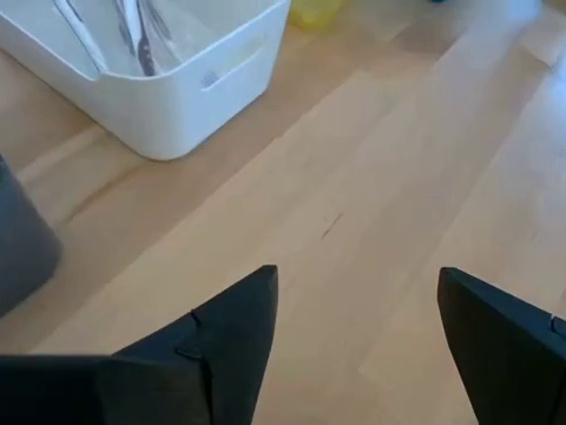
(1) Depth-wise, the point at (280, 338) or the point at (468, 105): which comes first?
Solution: point at (280, 338)
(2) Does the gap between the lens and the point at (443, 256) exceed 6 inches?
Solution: yes
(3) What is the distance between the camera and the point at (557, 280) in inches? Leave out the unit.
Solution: 10.3
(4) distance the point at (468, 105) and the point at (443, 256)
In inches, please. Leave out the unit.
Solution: 6.3
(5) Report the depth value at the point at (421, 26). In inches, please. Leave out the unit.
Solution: 14.9
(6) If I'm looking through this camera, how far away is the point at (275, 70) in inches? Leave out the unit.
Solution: 12.7
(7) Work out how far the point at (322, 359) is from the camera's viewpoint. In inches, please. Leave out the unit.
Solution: 8.6
